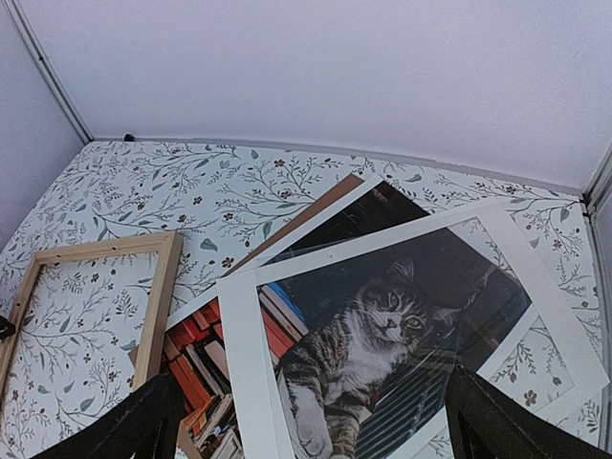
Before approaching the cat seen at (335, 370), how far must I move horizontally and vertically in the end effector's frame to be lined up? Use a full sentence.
To line the gripper up with the cat seen at (335, 370) in its own frame, it should move 27 mm right and 177 mm down.
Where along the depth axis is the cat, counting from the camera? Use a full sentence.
The distance between the lens and the cat is 311 mm.
